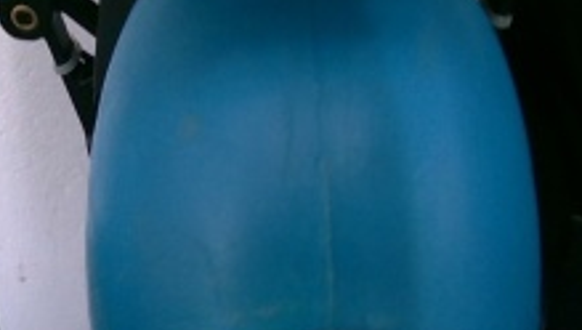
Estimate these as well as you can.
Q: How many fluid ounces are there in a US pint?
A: There are 16 US fluid ounces in a US pint.
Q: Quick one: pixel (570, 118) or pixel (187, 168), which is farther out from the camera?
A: Pixel (570, 118).
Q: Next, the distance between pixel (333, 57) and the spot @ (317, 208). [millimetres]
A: 18 mm.
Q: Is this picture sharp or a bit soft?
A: It's rather soft and grainy, with little fine detail showing.
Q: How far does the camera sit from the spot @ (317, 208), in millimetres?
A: 68 mm.
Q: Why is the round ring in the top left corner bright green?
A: It isn't green; the ring in the top left corner is a brassy tan colour.
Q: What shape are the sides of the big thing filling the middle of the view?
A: Its sides curve outward, making it wider lower down than at the top.
